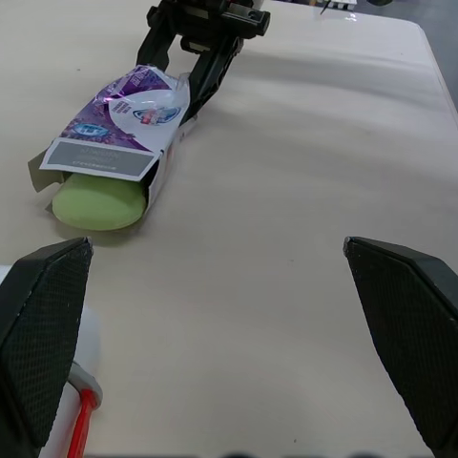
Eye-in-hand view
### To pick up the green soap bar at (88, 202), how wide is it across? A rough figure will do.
1in

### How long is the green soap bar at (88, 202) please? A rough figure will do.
2in

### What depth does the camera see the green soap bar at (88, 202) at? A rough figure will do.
8in

